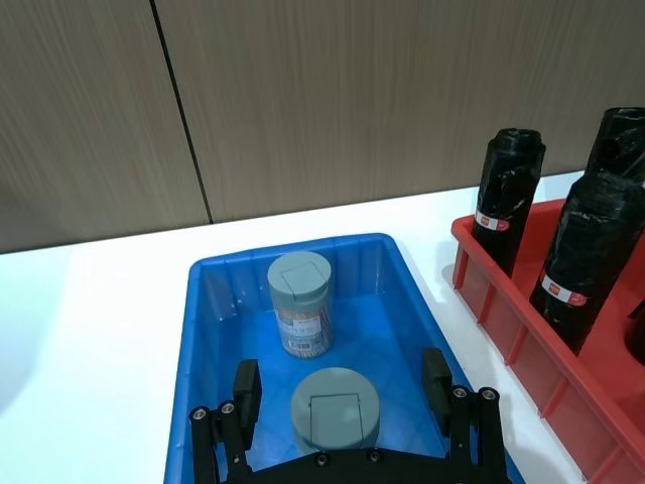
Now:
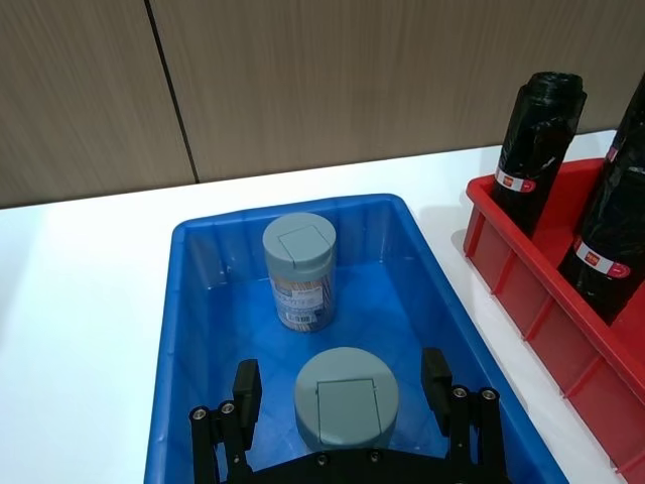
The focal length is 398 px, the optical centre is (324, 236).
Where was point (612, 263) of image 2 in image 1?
[570, 293]
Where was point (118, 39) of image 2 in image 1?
[145, 103]
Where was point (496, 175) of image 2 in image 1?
[475, 216]
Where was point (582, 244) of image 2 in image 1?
[545, 276]
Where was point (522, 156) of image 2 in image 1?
[494, 200]
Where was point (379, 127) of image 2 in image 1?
[376, 171]
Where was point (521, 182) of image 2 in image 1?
[496, 221]
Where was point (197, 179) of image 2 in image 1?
[211, 220]
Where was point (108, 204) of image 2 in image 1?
[131, 243]
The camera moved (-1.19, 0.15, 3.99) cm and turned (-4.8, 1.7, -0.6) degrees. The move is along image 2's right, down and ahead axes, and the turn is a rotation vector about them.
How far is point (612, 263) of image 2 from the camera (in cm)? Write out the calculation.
In image 1: (570, 293)
Lens distortion: small
With the camera's turn undone = (570, 293) rotated by (4.8, -1.7, 0.6) degrees = (552, 261)
Disparity in x = 552 - 612 = -60 px
Pixels from centre = 552 - 324 = 228 px
Depth = (focal length * move right - pixels from centre * move ahead) / disparity = (398 * (-1.19) - 228 * 3.99) / (-60) = (-473.62 - 909.72) / (-60) = -1383.34 / (-60) = 23.1 cm
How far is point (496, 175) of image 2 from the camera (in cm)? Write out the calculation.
In image 1: (475, 216)
Lens distortion: small
With the camera's turn undone = (475, 216) rotated by (4.8, -1.7, 0.6) degrees = (463, 184)
Disparity in x = 463 - 496 = -33 px
Pixels from centre = 463 - 324 = 139 px
Depth = (focal length * move right - pixels from centre * move ahead) / disparity = (398 * (-1.19) - 139 * 3.99) / (-33) = (-473.62 - 554.61) / (-33) = -1028.23 / (-33) = 31.2 cm
